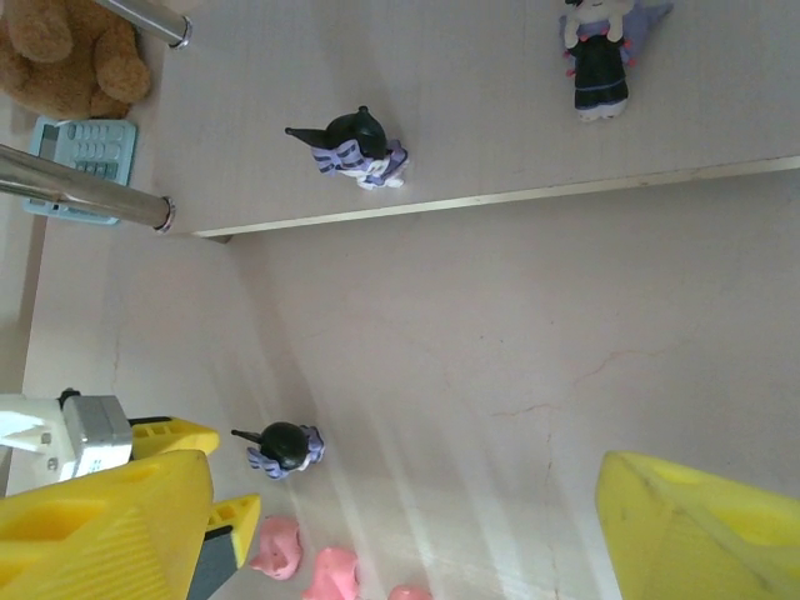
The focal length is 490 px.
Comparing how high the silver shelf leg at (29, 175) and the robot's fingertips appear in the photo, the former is higher.
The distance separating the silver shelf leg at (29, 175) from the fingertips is 35cm.
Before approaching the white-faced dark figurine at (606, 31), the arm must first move 9cm to the right and 8cm up.
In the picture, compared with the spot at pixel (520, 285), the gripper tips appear lower.
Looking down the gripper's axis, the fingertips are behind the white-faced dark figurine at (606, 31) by 17cm.
